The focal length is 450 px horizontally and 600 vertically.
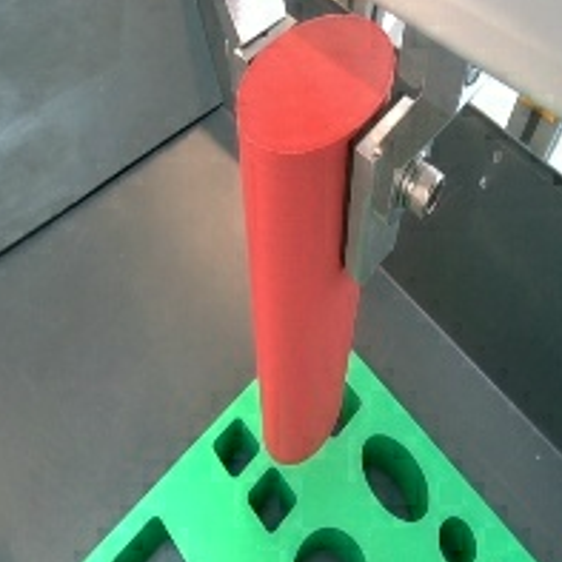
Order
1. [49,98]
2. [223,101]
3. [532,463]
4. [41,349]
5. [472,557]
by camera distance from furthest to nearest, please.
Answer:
[223,101] → [49,98] → [41,349] → [532,463] → [472,557]

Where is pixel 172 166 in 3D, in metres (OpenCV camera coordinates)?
(-0.128, -0.101, 0.533)

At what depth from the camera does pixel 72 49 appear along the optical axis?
1.588 feet

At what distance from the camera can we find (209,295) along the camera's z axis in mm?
452

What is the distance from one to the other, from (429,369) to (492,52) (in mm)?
376

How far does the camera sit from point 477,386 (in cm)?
41.5

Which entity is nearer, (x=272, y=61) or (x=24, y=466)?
(x=272, y=61)

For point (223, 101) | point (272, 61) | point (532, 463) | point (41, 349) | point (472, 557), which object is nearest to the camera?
point (272, 61)

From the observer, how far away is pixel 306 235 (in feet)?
0.399

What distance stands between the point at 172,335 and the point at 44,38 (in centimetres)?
26.9

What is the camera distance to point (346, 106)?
0.365 ft

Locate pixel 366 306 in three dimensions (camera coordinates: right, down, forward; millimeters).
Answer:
(87, 20, 452)

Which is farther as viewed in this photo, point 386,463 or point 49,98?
point 49,98

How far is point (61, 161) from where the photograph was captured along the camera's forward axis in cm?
48.8

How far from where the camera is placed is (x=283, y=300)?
140 millimetres

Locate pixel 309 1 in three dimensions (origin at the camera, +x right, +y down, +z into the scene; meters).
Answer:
(0.028, -0.203, 0.435)

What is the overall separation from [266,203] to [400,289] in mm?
370

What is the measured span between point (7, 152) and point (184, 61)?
0.702 feet

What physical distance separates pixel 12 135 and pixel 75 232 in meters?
0.092

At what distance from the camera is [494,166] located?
0.361 metres

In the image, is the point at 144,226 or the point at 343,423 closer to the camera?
the point at 343,423

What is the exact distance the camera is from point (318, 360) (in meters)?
0.162

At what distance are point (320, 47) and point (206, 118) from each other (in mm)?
475
